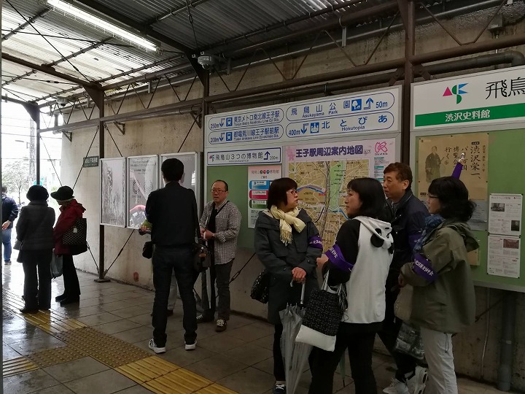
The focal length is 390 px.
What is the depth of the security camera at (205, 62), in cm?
499.6
